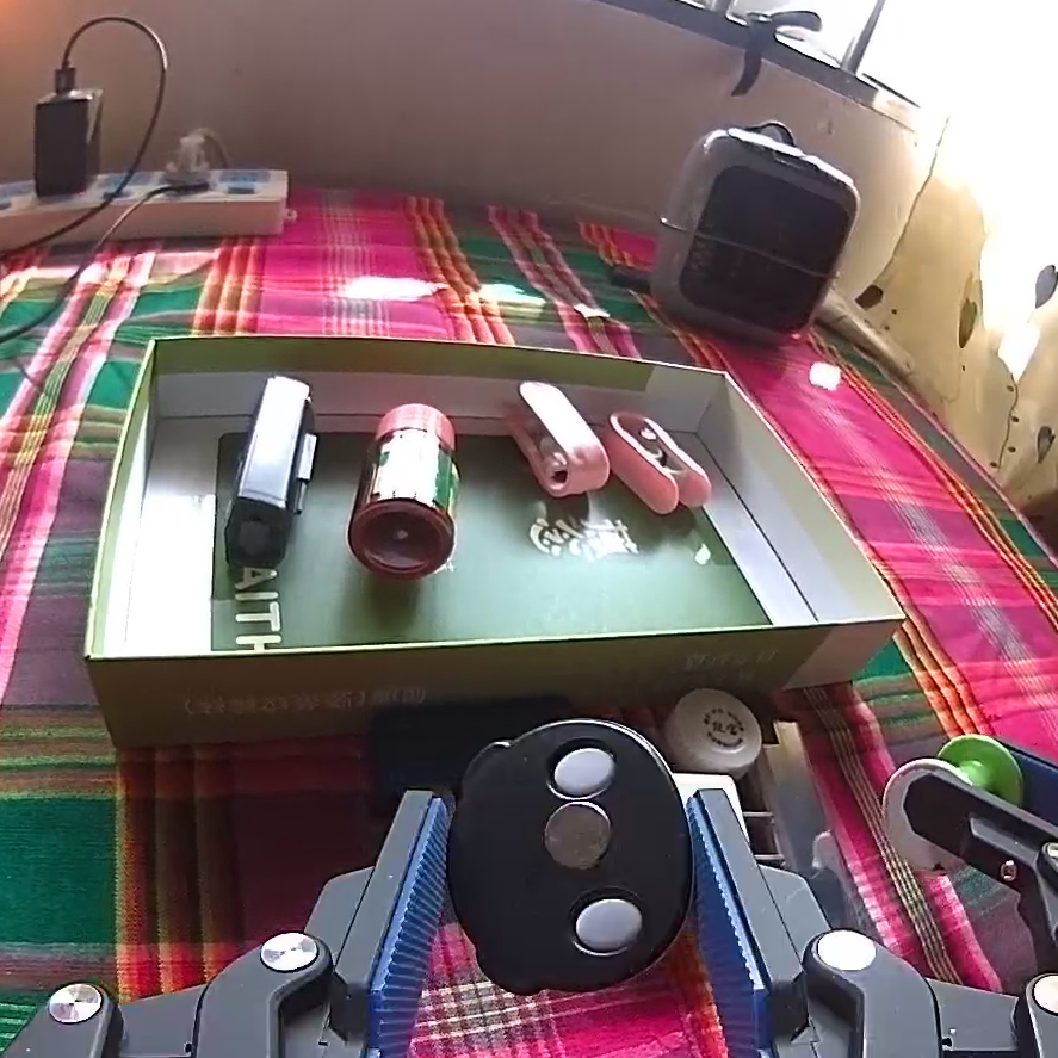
Pulled directly away from the camera, would the power strip lead the way ahead of the black oval key fob?
A: yes
B: no

A

Knock the black oval key fob into the red-capped green bottle @ column 406, row 500: which way does the red-capped green bottle @ column 406, row 500 go on camera, right or left?
A: left
B: right

A

Of the red-capped green bottle @ column 406, row 500 and the power strip, how many sit further left in the photo than the power strip: one or none?
A: none
B: one

A

Scanning this image right to left, as in Arabic, would you reach the power strip before or after the centre?
A: before
B: after

B

Trimming the picture strip by strip from its bottom, does the red-capped green bottle @ column 406, row 500 survive longer than the power strip?
A: no
B: yes

A

